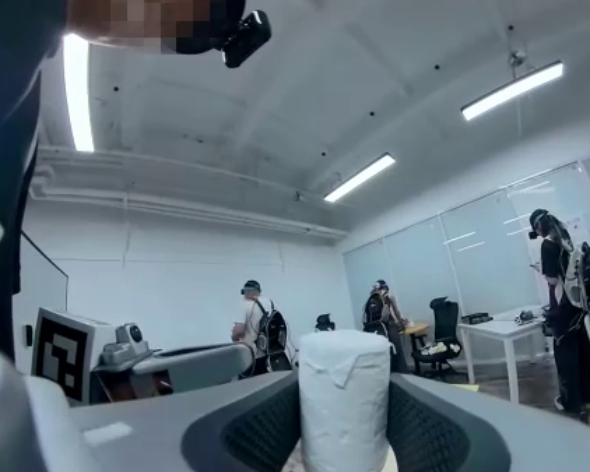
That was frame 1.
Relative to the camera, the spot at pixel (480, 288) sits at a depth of 2.02 meters.
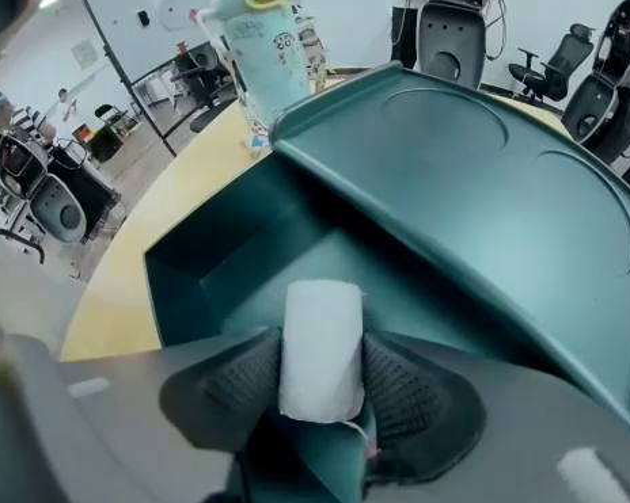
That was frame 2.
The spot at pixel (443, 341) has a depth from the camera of 0.11 meters.
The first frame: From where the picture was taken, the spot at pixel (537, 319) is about 0.84 meters away.
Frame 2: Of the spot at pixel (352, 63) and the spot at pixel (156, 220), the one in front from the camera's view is the spot at pixel (156, 220).
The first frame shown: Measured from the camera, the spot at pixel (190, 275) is 2.89 meters away.
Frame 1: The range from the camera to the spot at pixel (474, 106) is 1.40 meters.
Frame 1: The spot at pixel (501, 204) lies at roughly 1.94 meters from the camera.
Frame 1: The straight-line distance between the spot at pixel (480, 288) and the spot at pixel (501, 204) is 1.18 meters.
